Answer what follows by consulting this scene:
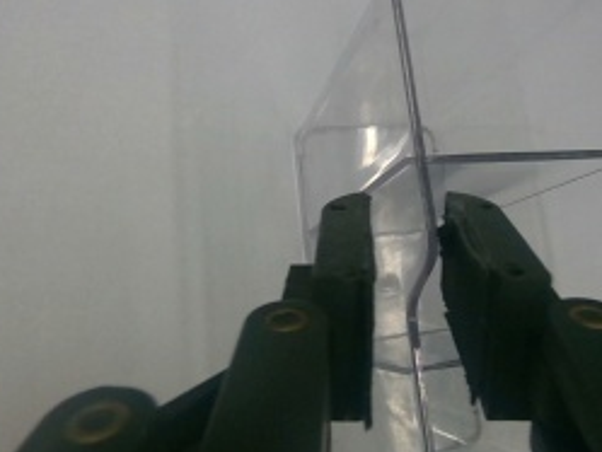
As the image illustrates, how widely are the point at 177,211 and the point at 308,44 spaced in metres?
0.083

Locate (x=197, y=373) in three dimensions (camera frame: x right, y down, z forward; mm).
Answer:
(-33, 48, 177)

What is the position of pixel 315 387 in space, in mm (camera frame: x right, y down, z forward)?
(2, 19, 62)

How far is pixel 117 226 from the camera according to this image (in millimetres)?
180

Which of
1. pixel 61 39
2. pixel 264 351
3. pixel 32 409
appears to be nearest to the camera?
pixel 264 351

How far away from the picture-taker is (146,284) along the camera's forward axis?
17.9 cm

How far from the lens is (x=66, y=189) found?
0.588 feet

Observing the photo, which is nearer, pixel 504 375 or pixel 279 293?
pixel 504 375

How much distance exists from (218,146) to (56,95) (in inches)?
2.17

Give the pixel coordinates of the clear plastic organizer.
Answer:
(523, 146)

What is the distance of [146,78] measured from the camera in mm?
191

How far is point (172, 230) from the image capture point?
18.3 cm

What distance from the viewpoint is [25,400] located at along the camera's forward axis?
0.167 m

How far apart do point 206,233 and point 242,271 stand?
1.8 cm

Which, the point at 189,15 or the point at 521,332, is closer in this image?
the point at 521,332

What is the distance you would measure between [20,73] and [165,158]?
54 mm

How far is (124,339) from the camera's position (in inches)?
6.87

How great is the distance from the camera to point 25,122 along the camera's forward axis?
0.593ft
